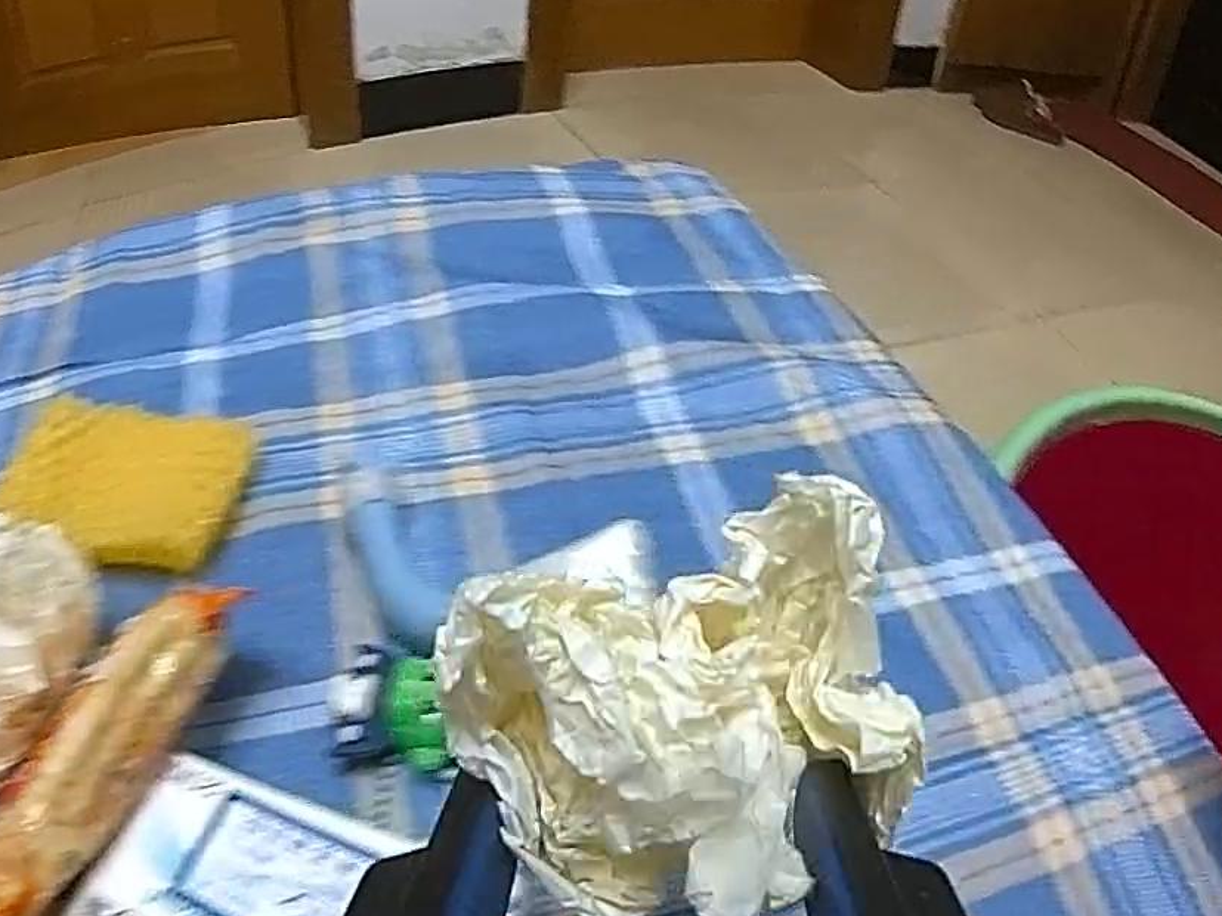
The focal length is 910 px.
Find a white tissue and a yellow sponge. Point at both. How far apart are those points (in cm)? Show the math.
White tissue: pixel (640, 742), depth ≈ 10.0 cm
Yellow sponge: pixel (139, 488), depth ≈ 22.7 cm
Gap across the image ≈ 15.2 cm
Depth gap = 22.7 − 10.0 = 12.7 cm
Total distance = √(gap across the image² + depth gap²) = √(15.2² + 12.7²) = 19.8 cm
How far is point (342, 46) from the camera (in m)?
1.474
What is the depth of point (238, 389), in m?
0.278
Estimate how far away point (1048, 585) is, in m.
0.257
